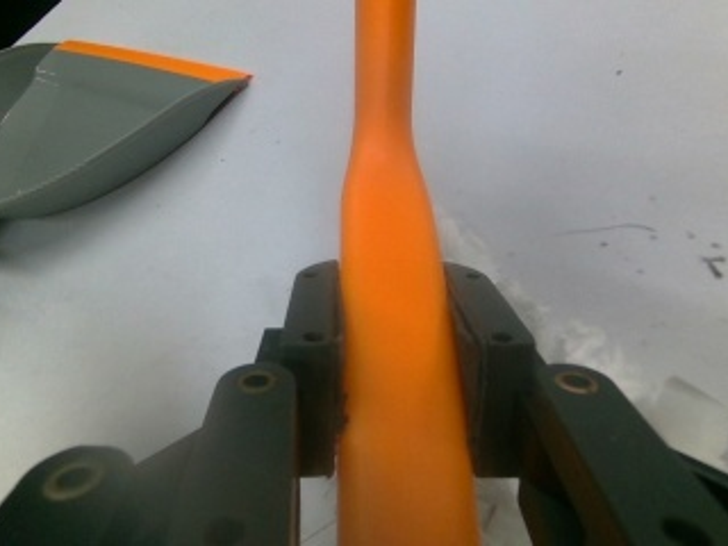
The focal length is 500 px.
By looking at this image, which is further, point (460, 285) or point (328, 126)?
point (328, 126)

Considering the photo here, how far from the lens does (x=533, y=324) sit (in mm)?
160

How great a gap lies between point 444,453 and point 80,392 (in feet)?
0.55

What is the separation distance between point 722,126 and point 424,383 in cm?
17.0

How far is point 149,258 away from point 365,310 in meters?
0.16

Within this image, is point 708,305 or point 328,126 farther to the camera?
point 328,126

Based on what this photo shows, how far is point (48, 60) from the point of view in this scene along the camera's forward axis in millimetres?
324

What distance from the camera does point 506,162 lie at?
0.20 m

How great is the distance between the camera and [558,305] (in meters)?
0.16

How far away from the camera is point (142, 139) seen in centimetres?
22.9

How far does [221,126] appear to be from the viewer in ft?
0.83

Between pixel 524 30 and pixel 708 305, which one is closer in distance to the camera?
pixel 708 305

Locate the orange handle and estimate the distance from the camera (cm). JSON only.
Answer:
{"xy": [399, 342], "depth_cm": 8.4}

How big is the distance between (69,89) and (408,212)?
0.999 feet

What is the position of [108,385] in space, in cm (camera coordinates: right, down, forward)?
(-9.9, 4.4, 18.7)

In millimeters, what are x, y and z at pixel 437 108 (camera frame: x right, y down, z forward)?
(33, -73, 220)

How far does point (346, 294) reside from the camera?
9.2cm

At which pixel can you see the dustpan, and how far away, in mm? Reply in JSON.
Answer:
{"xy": [44, 126], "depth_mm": 291}

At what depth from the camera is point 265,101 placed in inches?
9.97
